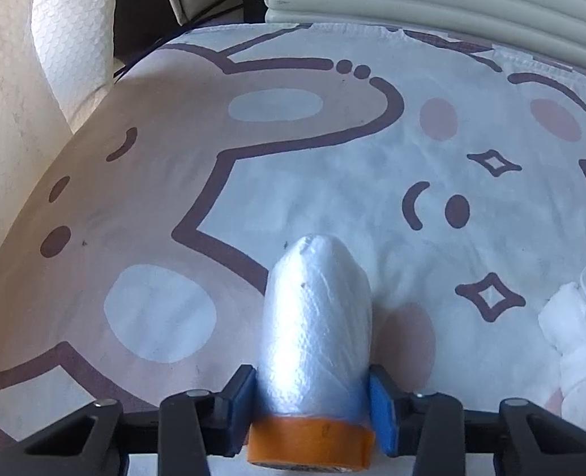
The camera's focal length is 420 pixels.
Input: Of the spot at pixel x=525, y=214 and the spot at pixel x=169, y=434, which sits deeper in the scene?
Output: the spot at pixel x=525, y=214
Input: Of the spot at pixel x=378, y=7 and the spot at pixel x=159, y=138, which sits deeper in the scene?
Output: the spot at pixel x=378, y=7
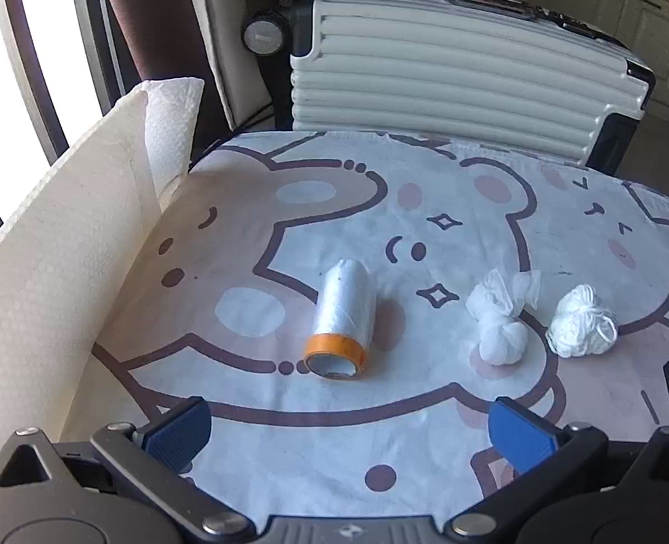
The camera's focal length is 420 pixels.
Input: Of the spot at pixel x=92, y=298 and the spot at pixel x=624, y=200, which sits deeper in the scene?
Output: the spot at pixel x=624, y=200
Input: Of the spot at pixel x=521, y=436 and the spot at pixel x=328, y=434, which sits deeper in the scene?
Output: the spot at pixel x=328, y=434
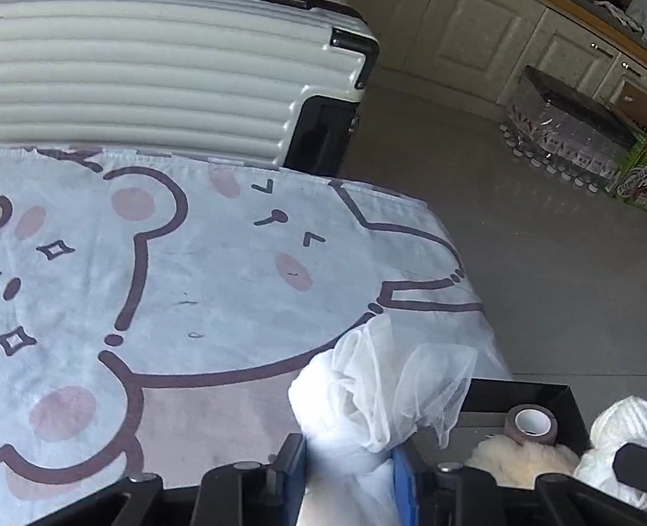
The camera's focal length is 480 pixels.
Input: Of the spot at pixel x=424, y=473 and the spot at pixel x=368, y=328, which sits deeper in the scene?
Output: the spot at pixel x=368, y=328
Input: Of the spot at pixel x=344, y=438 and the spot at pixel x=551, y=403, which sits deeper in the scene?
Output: the spot at pixel x=551, y=403
